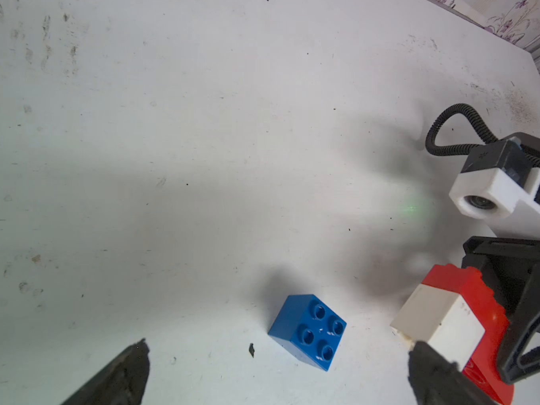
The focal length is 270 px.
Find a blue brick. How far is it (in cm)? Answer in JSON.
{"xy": [308, 328], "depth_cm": 16.8}
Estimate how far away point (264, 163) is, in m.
0.237
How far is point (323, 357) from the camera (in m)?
0.166
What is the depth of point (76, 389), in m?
0.148
